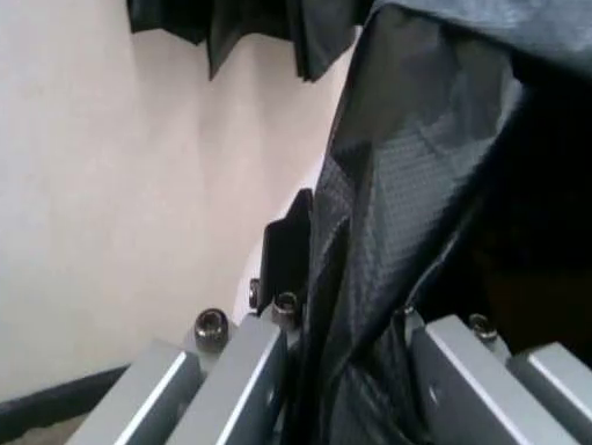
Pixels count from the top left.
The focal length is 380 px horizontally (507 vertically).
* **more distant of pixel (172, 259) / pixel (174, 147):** Pixel (172, 259)
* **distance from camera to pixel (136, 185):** 412 mm
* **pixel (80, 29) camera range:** 322 mm
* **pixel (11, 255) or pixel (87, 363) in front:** Pixel (11, 255)
